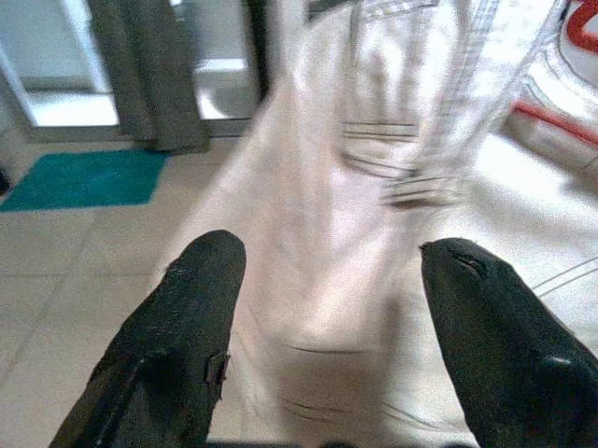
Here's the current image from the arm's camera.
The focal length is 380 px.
Between the spot at pixel (423, 275) and the spot at pixel (220, 328), the one that comes first in depth is the spot at pixel (220, 328).
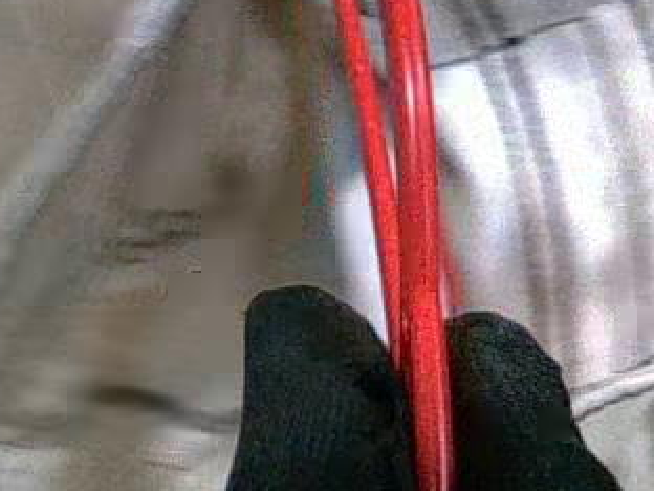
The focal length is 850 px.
Between the spot at pixel (317, 301) and the spot at pixel (309, 458), the one that comes first in depth is the spot at pixel (309, 458).
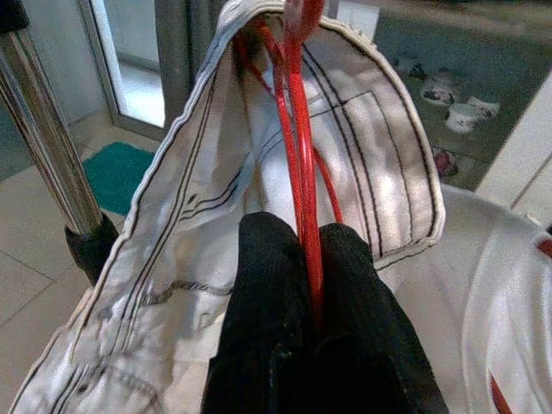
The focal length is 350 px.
Between the spot at pixel (351, 141) and the spot at pixel (530, 195), the one that comes first in depth is the spot at pixel (351, 141).
